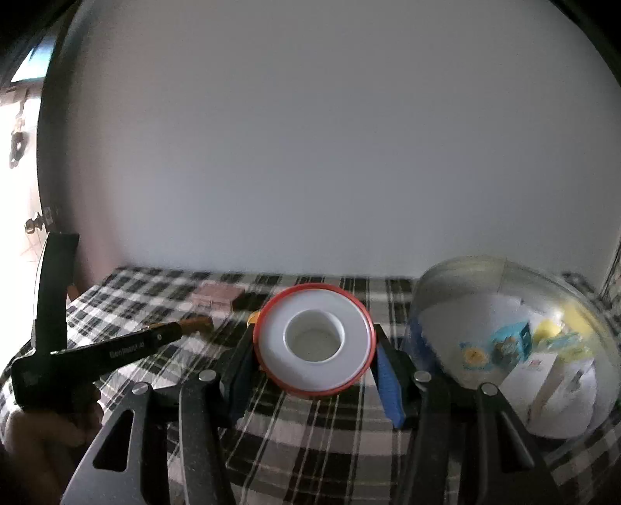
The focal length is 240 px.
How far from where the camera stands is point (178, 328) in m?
0.205

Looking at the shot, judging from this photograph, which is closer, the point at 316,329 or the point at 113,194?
the point at 316,329

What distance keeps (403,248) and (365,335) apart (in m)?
0.278

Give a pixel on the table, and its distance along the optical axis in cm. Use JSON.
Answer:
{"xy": [295, 424], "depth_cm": 16.3}

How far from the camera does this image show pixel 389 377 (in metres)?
0.079

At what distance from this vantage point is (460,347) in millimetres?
171

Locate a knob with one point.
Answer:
(33, 225)

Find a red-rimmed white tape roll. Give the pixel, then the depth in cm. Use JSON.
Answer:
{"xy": [313, 342], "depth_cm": 10.7}

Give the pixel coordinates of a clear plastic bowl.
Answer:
[509, 350]

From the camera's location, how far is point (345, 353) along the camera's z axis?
97mm

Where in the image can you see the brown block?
[198,323]

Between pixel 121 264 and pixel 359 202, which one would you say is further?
pixel 121 264

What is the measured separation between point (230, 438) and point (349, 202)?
0.318 metres

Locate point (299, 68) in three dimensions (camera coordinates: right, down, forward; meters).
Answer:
(-0.019, -0.280, 0.251)

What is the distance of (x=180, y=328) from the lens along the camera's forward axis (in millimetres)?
209

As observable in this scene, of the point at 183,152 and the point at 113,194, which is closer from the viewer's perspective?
the point at 183,152

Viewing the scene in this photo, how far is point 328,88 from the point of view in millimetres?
261

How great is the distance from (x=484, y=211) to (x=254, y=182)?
0.361 metres

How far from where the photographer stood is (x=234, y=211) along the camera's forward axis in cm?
37.1

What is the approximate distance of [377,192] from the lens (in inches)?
12.56

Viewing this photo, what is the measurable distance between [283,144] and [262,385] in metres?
0.307

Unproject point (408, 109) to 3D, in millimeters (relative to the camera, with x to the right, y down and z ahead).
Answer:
(130, -215, 255)
